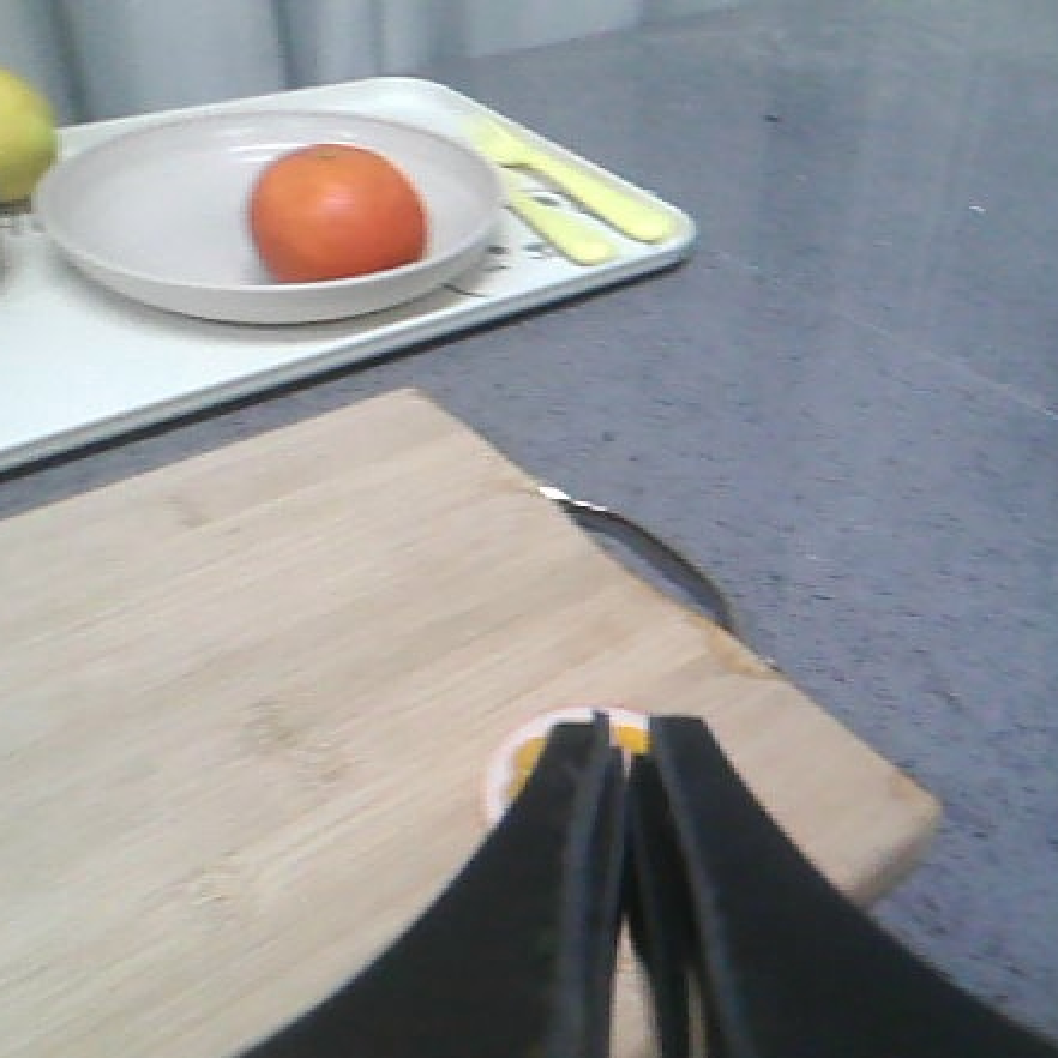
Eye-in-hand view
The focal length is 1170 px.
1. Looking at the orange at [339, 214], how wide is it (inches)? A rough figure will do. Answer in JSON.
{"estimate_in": 3}
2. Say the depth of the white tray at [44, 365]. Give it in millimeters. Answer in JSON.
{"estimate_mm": 444}
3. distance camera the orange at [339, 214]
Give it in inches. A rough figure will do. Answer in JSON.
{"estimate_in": 18}
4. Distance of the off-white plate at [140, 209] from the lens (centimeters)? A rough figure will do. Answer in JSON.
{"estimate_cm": 56}
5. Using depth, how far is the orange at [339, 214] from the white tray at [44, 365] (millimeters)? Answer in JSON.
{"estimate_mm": 124}
